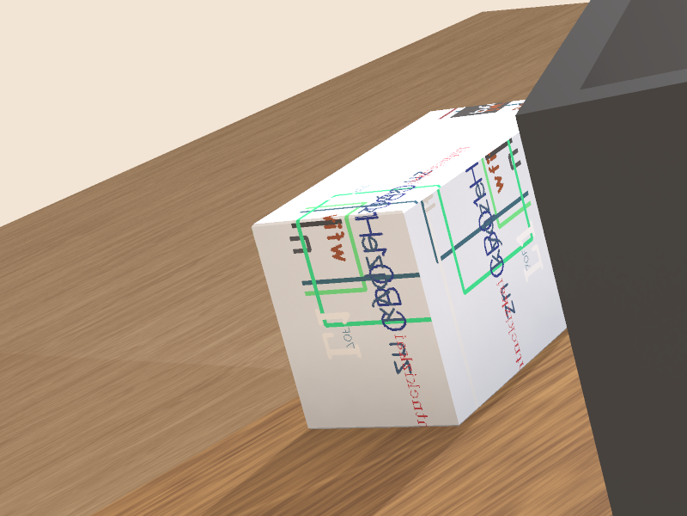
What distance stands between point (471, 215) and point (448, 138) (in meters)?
0.054

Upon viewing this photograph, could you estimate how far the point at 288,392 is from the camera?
12.296 feet

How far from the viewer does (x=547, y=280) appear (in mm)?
749

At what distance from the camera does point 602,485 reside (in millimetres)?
617

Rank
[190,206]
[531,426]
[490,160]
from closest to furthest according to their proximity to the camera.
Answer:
[531,426] → [490,160] → [190,206]

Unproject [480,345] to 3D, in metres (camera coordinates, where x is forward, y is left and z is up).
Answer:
(0.708, -0.047, -0.030)

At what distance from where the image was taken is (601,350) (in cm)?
34.6

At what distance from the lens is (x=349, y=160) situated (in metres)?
5.403

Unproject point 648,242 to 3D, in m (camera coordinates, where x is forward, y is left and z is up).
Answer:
(0.338, -0.050, 0.003)

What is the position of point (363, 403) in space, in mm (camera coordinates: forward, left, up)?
(711, -7, -50)

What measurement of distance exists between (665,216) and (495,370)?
0.382m

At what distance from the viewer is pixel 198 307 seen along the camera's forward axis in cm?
443.8

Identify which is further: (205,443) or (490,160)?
(205,443)

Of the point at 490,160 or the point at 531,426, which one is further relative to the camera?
the point at 490,160

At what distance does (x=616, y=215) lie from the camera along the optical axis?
338 mm

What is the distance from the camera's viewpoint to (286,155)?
5.661m

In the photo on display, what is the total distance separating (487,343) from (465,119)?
0.104 meters

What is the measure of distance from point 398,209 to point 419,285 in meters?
0.026

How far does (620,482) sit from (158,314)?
4141 mm

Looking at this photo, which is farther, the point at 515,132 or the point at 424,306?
the point at 515,132

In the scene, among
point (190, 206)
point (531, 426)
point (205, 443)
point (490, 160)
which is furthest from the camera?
point (190, 206)

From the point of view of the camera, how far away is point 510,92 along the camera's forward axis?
18.640ft

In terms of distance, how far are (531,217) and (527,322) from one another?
38 mm
